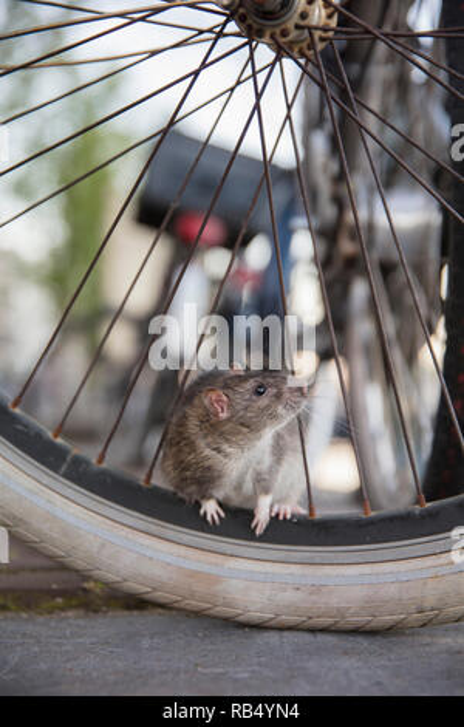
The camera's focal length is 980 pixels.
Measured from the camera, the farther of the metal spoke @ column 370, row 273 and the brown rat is the brown rat.
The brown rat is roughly 8.4 centimeters across.
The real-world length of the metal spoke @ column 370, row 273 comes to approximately 25.7 centimeters.
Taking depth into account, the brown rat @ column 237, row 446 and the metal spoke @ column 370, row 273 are 15.2 centimeters apart.
